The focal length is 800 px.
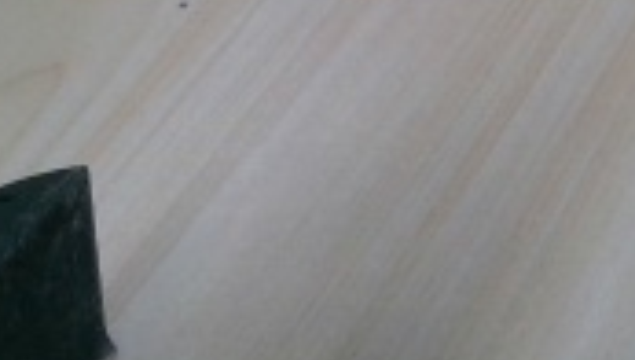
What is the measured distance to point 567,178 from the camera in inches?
5.77

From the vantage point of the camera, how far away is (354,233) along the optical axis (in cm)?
14.4

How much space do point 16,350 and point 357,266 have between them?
0.238 feet

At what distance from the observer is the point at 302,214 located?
0.15 metres

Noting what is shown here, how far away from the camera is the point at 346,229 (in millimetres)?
145

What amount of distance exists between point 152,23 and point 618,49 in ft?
0.33

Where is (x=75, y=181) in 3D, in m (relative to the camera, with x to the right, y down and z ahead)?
(-0.027, 0.000, 0.090)

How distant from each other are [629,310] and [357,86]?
68 millimetres

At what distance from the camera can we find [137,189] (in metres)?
0.15

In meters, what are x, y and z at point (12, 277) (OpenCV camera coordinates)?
(-0.028, 0.009, 0.077)

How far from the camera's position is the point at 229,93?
0.16m

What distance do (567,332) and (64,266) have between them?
83 millimetres

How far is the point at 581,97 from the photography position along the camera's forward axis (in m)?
0.16

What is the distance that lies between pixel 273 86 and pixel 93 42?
0.138ft

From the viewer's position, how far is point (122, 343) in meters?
0.14

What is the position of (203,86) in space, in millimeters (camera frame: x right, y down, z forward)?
(-23, -19, 166)

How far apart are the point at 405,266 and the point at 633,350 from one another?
40 mm

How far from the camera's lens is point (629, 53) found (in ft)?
0.53
